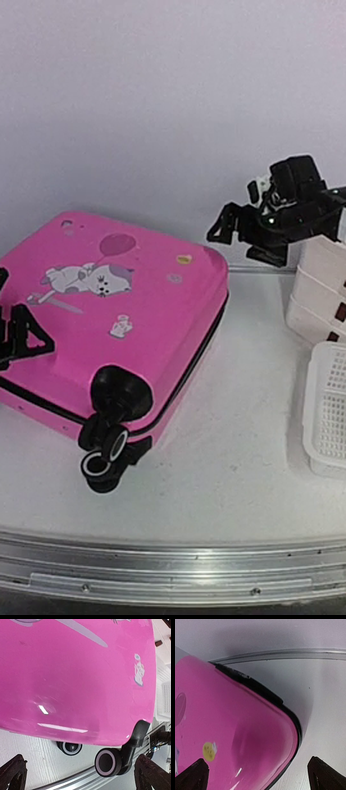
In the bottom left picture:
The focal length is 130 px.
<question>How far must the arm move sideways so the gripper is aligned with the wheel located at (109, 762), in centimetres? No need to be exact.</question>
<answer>5 centimetres right</answer>
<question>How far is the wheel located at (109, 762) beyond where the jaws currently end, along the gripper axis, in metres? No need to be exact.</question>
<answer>About 0.07 metres</answer>
